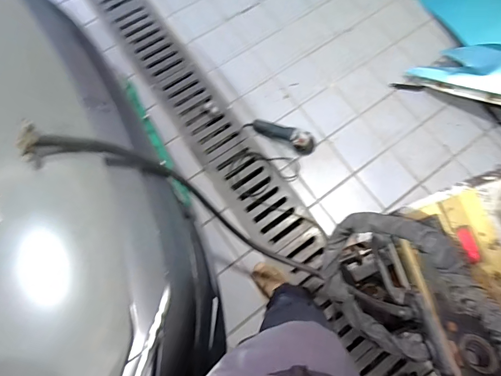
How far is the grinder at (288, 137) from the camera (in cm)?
157.5
